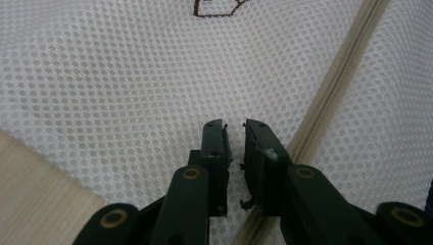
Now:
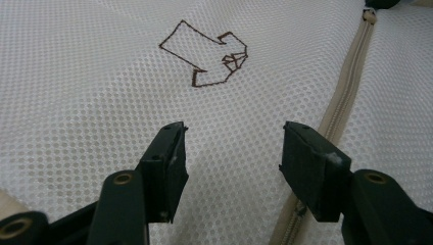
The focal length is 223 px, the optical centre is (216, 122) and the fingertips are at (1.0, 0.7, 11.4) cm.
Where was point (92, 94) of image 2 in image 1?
[77, 13]
